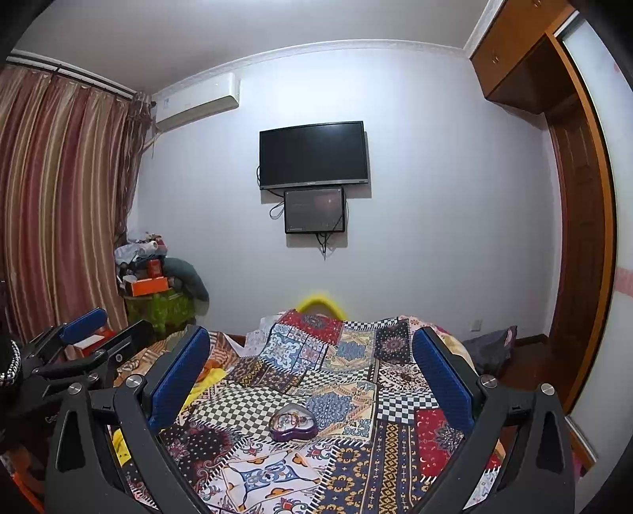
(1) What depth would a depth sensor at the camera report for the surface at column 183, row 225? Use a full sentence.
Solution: The distance between the lens and the surface at column 183, row 225 is 181 centimeters.
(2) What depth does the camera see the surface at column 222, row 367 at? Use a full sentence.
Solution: The camera sees the surface at column 222, row 367 at a depth of 102 centimeters.
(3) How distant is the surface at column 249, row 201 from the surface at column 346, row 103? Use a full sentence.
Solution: The direct distance between the surface at column 346, row 103 and the surface at column 249, row 201 works out to 100 centimeters.
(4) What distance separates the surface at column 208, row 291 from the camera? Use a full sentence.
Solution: Along the camera's viewing axis, the surface at column 208, row 291 is 184 centimeters out.
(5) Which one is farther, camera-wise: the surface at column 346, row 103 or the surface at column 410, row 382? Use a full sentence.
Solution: Between the surface at column 346, row 103 and the surface at column 410, row 382, the one lying at greater depth is the surface at column 346, row 103.
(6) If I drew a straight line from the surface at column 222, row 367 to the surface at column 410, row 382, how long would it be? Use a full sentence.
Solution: The distance separating the surface at column 222, row 367 and the surface at column 410, row 382 is roughly 83 centimeters.
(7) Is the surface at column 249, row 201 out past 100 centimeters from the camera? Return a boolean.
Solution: true
